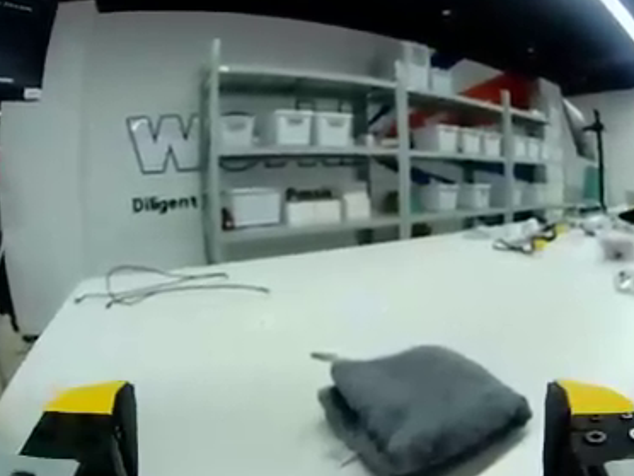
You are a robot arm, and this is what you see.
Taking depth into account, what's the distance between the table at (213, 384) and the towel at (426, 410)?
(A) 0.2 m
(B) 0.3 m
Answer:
(B)
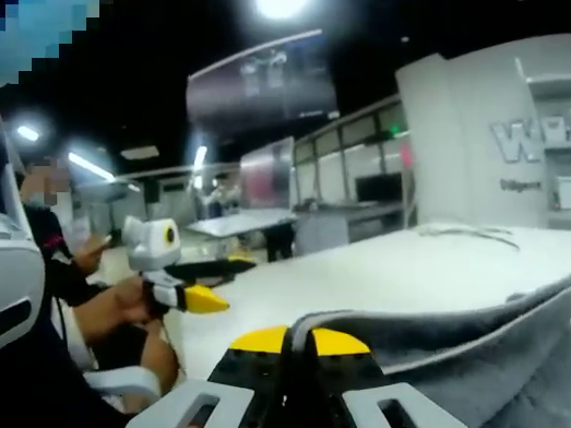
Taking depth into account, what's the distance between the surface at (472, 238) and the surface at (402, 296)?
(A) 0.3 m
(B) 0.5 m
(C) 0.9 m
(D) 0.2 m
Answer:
(B)
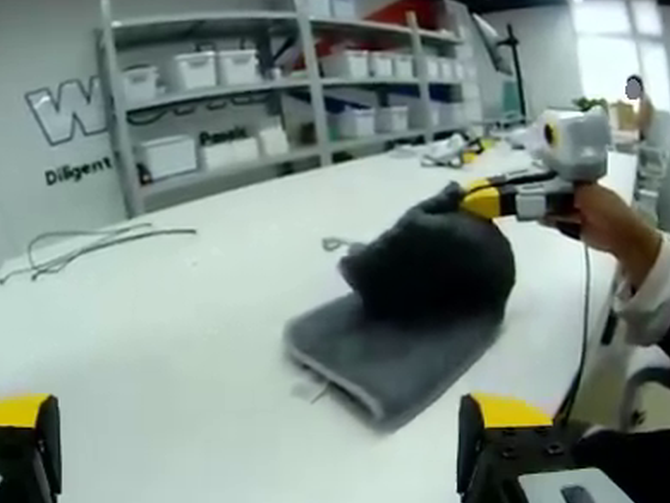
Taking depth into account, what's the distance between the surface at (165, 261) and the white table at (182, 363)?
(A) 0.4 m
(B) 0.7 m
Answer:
(A)
